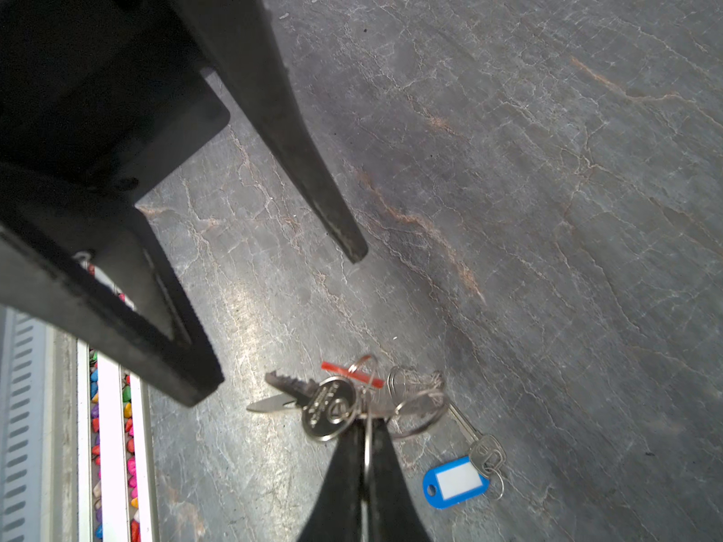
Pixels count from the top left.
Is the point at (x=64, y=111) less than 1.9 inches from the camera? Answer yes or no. No.
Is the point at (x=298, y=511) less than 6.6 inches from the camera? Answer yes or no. No.
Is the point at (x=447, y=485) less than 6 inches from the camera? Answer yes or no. No.
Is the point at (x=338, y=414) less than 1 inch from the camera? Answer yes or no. No.
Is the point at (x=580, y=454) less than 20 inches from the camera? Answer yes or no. Yes.
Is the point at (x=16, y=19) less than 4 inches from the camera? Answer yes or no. Yes.
